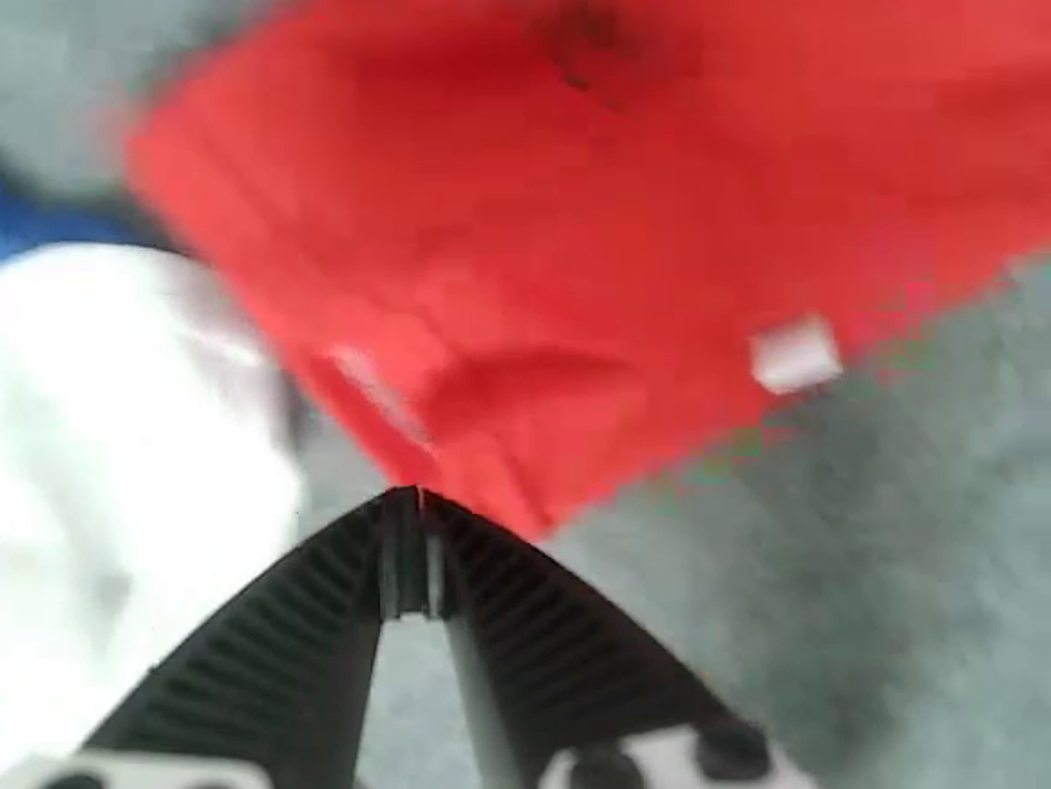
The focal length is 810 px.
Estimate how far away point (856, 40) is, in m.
0.17
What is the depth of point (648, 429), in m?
0.19
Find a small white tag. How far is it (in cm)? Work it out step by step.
Position in the image: (793, 357)
Endpoints: (751, 371), (835, 343)
Apparent size = sqrt((835 - 751)^2 + (371 - 343)^2) = 89 px
True size: about 2.1 cm
Distance = focal length * true size / apparent size = 810 * 2.1 / 89 = 19.1 cm
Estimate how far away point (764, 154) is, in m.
0.18
